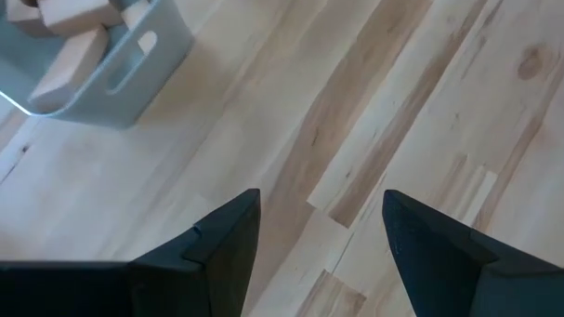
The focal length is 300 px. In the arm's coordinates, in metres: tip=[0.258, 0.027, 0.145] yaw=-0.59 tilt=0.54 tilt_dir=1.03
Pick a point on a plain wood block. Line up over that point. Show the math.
Plain wood block: pixel (72, 66)
Where the gripper would land: (317, 208)
Error right in the picture ≈ -0.184 m
Error up in the picture ≈ 0.106 m
Picture right, in the arm's axes = (cos(yaw), sin(yaw)) = (cos(-0.59), sin(-0.59)) = (0.831, -0.556)
Picture up, in the arm's axes = (-sin(yaw), cos(yaw)) = (0.556, 0.831)
Move = error right · picture right + error up · picture up = -0.184 · (0.831, -0.556) + 0.106 · (0.556, 0.831) = (-0.094, 0.190) m
Target = tip + move = (0.258, 0.027) + (-0.094, 0.190) = (0.164, 0.217) m
Length of the move = √((-0.094)² + 0.190²) = 0.212 m
Lined up before moving (within 0.02 m)? 0.212 ≥ 0.02, so no
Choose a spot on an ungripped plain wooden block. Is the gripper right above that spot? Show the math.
Ungripped plain wooden block: pixel (23, 14)
Where the gripper would land: (317, 208)
Error right in the picture ≈ -0.265 m
Error up in the picture ≈ 0.174 m
Picture right, in the arm's axes = (cos(yaw), sin(yaw)) = (cos(-0.59), sin(-0.59)) = (0.831, -0.556)
Picture up, in the arm's axes = (-sin(yaw), cos(yaw)) = (0.556, 0.831)
Move = error right · picture right + error up · picture up = -0.265 · (0.831, -0.556) + 0.174 · (0.556, 0.831) = (-0.123, 0.292) m
Target = tip + move = (0.258, 0.027) + (-0.123, 0.292) = (0.135, 0.319) m
Length of the move = √((-0.123)² + 0.292²) = 0.317 m
Lined up (within 0.02 m)? 0.317 ≥ 0.02, so no
